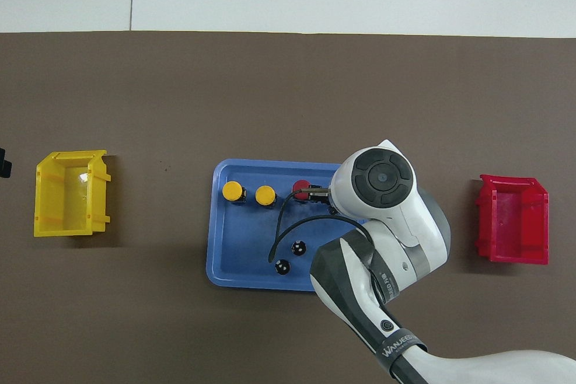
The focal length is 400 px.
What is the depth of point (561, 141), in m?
0.878
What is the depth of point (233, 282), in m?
0.814
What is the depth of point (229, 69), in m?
0.890
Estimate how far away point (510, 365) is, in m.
0.357
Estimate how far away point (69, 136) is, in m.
0.877
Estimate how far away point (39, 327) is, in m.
0.819
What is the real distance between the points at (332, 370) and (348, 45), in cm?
69.7
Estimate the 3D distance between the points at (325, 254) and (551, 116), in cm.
70.5
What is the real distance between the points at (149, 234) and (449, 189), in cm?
64.8
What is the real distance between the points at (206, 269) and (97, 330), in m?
0.254
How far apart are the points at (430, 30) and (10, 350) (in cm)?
112.6
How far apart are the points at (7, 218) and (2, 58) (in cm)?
36.4
